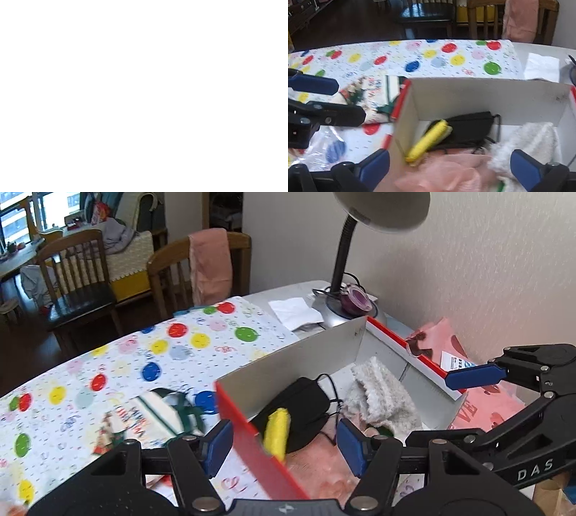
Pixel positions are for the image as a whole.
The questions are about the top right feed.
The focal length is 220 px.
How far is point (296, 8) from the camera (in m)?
2.385
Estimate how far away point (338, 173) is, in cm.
8.4
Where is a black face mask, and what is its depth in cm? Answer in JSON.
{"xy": [471, 124], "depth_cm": 34.6}
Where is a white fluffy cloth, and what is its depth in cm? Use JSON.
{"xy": [529, 145], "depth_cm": 26.9}
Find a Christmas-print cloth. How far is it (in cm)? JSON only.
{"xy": [371, 92], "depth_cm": 44.4}
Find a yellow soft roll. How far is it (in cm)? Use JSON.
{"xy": [428, 142], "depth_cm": 32.7}
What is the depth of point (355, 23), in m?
2.612
